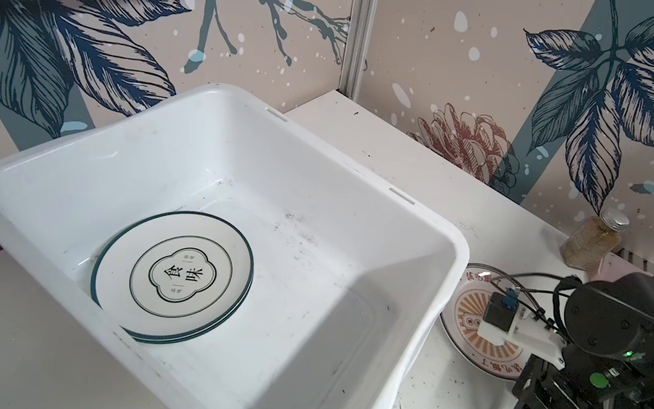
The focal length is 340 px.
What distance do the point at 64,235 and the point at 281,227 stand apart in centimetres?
26.2

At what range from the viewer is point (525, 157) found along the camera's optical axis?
0.706m

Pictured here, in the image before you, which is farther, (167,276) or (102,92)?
(102,92)

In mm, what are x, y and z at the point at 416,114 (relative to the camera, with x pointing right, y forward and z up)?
(223, 841, 204)

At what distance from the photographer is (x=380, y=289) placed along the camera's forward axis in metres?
0.494

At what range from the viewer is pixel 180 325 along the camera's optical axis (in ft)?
1.361

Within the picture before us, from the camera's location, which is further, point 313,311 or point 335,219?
point 335,219

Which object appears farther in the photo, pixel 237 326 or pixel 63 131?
pixel 63 131

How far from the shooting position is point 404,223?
1.408 ft

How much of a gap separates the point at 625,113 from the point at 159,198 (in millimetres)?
771

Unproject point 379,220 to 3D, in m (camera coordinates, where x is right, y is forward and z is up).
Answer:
(0.072, 0.453, -0.020)

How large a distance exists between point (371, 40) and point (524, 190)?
482 mm

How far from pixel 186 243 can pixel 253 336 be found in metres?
0.155

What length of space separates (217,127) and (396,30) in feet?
1.534

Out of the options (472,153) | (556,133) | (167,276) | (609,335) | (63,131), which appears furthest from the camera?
(472,153)

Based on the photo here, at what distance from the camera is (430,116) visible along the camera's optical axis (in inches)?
32.10

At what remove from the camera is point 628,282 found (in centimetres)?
23.5

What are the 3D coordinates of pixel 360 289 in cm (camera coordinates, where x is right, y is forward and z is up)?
(5.1, 49.7, -11.8)

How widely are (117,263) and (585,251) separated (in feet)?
2.406

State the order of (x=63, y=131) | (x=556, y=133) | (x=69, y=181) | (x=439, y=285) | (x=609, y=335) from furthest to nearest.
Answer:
(x=556, y=133) > (x=63, y=131) > (x=69, y=181) > (x=439, y=285) > (x=609, y=335)

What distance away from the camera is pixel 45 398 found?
366 mm

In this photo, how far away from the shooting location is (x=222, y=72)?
0.632 m

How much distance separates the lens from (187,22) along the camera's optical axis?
1.787 feet
